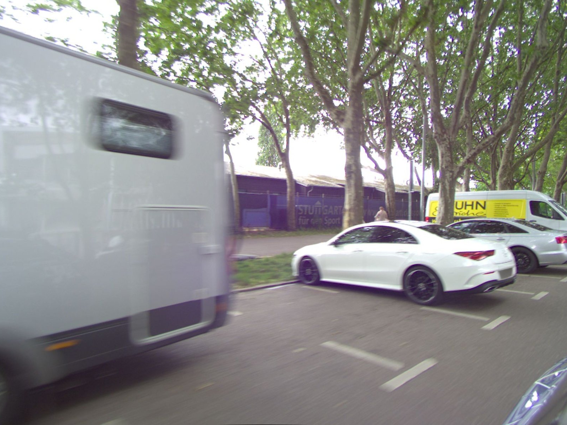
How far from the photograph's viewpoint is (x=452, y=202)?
1635 cm

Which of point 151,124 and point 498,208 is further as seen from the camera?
point 498,208

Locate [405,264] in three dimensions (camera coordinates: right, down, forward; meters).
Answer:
(2.17, 0.88, 6.42)

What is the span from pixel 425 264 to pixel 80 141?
215 inches

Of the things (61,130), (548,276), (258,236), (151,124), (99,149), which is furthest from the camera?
(258,236)

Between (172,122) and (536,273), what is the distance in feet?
31.3

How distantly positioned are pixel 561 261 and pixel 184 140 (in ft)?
32.2

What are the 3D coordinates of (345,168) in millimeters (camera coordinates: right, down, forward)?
(1996, -1368, 11487)

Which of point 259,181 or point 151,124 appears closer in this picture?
point 151,124

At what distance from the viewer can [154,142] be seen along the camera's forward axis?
3.22m

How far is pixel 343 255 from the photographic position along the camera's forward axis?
746 cm

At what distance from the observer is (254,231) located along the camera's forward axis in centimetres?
1775

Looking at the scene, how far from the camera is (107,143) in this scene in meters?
2.86

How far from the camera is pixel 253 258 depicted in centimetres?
1022

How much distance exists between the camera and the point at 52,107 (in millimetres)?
2526

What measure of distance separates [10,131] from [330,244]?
636cm

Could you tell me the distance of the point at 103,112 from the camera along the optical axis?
2.87 metres

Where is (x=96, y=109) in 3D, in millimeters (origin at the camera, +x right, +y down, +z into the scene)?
(-1551, -821, 2823)

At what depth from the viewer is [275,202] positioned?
20.1 m

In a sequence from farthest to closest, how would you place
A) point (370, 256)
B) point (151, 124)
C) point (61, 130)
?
point (370, 256) > point (151, 124) > point (61, 130)

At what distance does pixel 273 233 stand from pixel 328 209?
640 cm

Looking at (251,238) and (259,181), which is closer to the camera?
(251,238)

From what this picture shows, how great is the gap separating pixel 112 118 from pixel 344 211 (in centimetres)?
944
